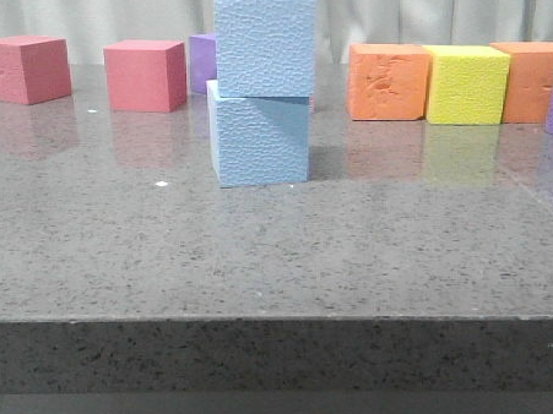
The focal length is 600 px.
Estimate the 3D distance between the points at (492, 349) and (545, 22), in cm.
70.3
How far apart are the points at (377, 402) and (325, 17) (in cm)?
65.7
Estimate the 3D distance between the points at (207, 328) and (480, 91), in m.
0.373
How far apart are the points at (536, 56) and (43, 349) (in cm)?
46.0
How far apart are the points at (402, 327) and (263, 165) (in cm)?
17.1
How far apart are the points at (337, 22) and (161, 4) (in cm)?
24.7
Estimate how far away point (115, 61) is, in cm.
57.1
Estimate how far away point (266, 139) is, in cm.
38.6
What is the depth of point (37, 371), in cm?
26.6
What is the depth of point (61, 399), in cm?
29.4
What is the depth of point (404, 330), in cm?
25.7
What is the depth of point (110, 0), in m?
0.815
